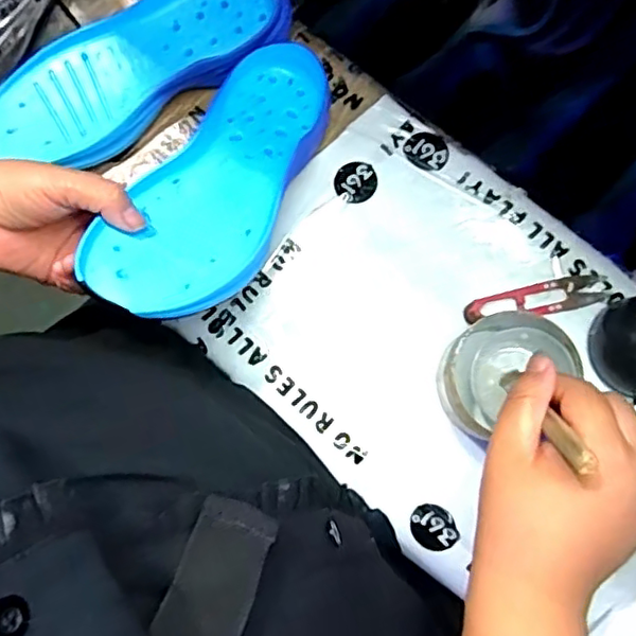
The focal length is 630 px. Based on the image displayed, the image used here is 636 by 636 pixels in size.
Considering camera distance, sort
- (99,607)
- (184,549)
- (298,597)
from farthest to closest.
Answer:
(298,597)
(184,549)
(99,607)

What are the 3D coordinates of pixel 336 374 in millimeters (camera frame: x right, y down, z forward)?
(13, 41, 456)

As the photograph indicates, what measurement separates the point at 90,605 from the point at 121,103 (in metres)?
0.394

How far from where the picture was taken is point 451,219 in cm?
47.2

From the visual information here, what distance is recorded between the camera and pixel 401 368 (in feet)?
1.494

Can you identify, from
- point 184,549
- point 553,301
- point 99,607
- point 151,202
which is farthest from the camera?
point 553,301

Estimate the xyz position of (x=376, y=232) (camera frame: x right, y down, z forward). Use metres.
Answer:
(0.044, -0.064, 0.476)

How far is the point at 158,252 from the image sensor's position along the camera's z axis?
0.390 meters

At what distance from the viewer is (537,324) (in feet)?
1.335

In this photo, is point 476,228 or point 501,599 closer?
point 501,599

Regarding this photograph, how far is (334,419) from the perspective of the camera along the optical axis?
447mm

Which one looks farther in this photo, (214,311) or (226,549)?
(214,311)

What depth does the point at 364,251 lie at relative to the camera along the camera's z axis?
475 millimetres

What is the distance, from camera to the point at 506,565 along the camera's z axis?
0.303 metres

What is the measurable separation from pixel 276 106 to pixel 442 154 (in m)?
0.130

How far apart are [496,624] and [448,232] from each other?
0.271 meters

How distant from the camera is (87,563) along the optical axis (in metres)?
0.198

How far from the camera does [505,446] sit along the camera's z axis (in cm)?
31.8

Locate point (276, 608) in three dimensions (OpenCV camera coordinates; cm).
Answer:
(-1.8, 12.3, 26.8)

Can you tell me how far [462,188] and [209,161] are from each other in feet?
0.611

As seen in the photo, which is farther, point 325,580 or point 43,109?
point 43,109

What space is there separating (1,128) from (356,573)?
40.6cm

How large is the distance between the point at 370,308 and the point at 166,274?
0.158 meters
